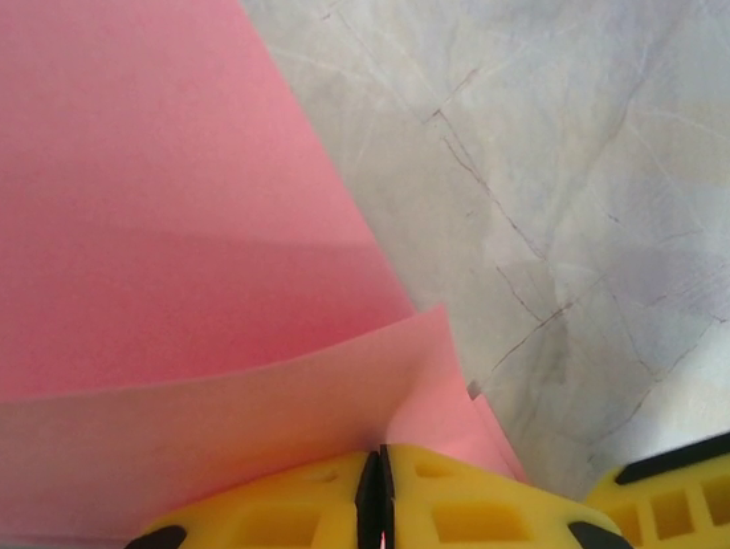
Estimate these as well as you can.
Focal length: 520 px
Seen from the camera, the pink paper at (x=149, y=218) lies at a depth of 0.06 meters.
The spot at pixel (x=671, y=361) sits 0.15 meters from the camera.
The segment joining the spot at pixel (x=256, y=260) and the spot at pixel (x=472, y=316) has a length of 0.05 meters.
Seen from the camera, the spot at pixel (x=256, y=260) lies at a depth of 0.07 meters.
